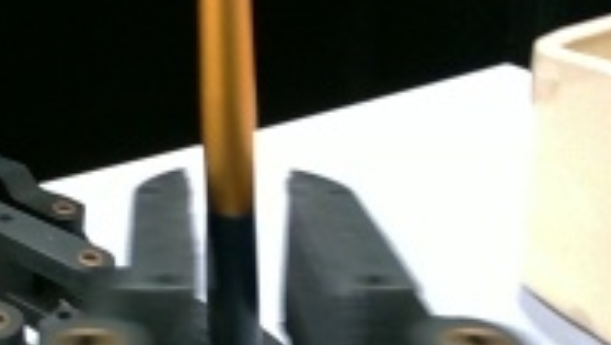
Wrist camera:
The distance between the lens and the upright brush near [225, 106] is 81 mm.
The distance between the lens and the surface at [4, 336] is 111 mm.
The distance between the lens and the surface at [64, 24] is 784 mm.
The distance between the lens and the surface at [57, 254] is 142 mm.
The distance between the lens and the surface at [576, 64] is 261 mm.
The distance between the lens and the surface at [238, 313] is 89 mm.
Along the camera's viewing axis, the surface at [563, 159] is 278 mm out.
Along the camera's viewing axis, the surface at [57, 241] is 146 mm out.
